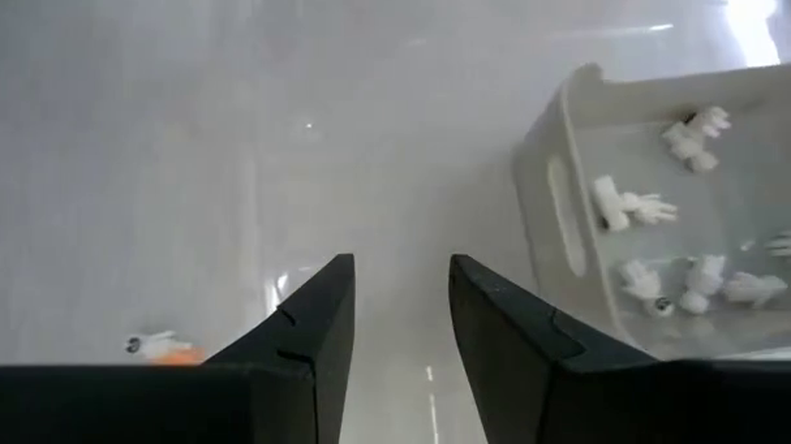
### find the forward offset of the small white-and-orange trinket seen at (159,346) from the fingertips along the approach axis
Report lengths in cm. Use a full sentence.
The small white-and-orange trinket seen at (159,346) lies ahead of the gripper tips, along the gripper axis, by 9.0cm.

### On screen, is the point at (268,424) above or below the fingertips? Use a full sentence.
The point at (268,424) appears below the fingertips in the 2D image.

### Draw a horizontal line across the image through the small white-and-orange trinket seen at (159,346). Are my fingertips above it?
Yes.

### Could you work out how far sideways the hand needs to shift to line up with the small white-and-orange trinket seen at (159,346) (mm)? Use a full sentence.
Relative to the jaws, the side-to-side position of the small white-and-orange trinket seen at (159,346) is 124mm to the left.

